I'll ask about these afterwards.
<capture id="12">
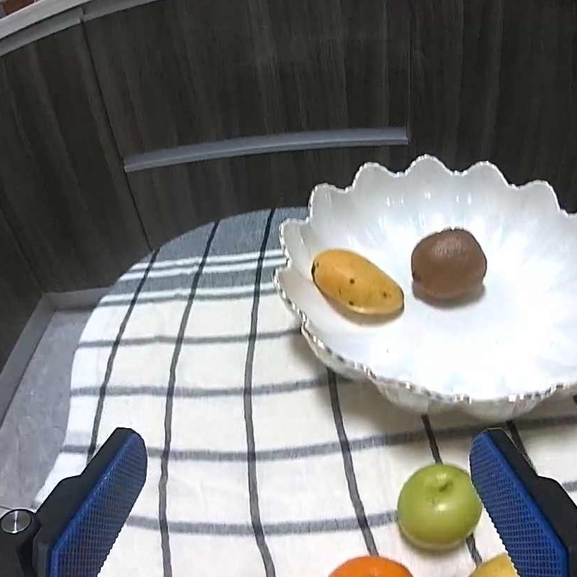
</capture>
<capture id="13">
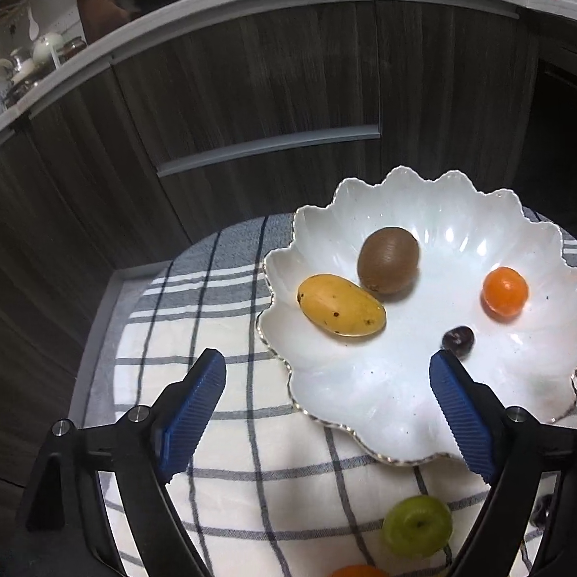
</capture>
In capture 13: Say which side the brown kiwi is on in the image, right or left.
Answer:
Right.
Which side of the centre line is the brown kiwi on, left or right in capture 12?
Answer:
Right.
